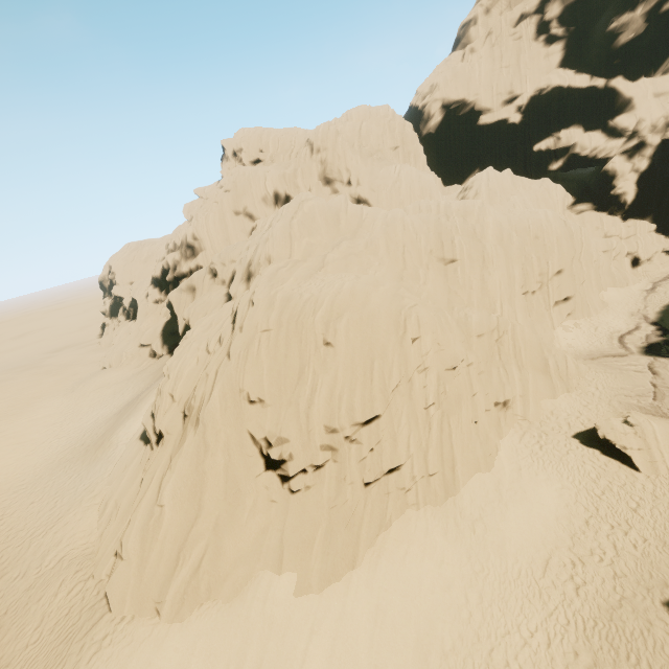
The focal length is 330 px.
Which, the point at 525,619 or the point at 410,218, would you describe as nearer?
the point at 525,619

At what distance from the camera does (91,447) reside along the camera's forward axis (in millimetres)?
22984

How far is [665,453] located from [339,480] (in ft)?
53.0

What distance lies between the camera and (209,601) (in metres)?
12.2

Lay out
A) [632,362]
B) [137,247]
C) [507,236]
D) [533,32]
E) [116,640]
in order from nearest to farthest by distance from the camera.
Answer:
[116,640] < [632,362] < [507,236] < [533,32] < [137,247]

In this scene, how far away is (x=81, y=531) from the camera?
16.5 metres

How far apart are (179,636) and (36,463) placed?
65.2 ft

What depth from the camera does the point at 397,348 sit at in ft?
48.4

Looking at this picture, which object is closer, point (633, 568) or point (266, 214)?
point (633, 568)

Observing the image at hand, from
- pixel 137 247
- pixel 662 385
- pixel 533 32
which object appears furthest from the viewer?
pixel 137 247

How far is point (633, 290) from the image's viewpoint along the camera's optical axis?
113 ft

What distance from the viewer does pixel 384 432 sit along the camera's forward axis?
14.3 metres

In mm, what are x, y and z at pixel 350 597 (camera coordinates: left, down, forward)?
(-594, 9646, 12273)

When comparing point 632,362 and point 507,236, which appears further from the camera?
point 507,236

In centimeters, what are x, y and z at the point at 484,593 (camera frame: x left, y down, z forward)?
(-571, 986, 1274)

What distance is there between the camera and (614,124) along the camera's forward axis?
38688mm

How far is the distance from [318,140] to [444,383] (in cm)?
3576

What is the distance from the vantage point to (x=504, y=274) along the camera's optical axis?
25.3m

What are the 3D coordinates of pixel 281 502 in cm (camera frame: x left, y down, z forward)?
(219, 695, 1385)

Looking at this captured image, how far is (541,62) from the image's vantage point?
44469mm

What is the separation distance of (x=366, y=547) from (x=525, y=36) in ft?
209

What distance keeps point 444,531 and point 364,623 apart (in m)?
5.11

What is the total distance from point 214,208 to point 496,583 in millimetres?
40562
